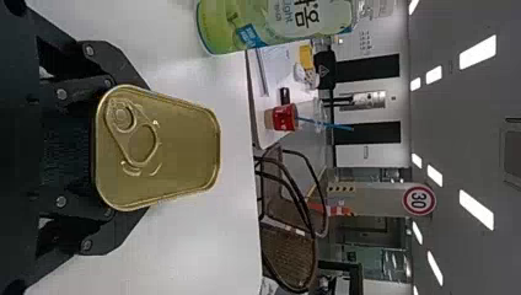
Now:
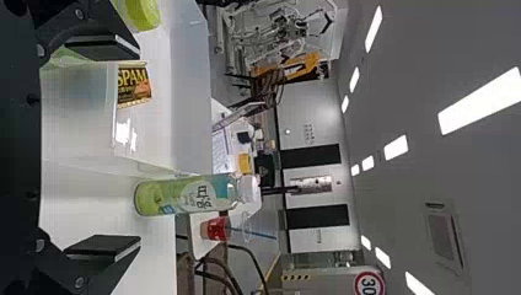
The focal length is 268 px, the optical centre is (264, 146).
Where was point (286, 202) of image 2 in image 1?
[334, 117]
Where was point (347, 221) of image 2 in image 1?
[398, 139]
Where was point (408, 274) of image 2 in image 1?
[462, 192]
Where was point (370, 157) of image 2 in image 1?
[438, 68]
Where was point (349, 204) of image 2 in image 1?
[403, 121]
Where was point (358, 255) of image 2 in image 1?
[406, 172]
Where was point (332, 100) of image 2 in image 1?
[398, 1]
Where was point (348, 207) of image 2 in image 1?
[401, 124]
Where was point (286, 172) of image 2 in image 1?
[338, 86]
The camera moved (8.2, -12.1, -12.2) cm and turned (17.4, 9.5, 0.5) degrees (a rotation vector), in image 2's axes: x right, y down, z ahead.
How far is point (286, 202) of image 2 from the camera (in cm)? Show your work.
In image 1: (334, 117)
Lens distortion: small
With the camera's turn undone = (334, 117) rotated by (-17.4, -9.5, -0.5) degrees = (288, 199)
Shift in y = 199 - 202 = -3 px, too small to triangulate
Estimated depth: about 864.5 cm
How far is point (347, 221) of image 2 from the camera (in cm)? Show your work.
In image 1: (398, 139)
Lens distortion: small
With the camera's turn undone = (398, 139) rotated by (-17.4, -9.5, -0.5) degrees = (350, 219)
Shift in x = 350 - 347 = 3 px, too small to triangulate
Estimated depth: about 820.4 cm
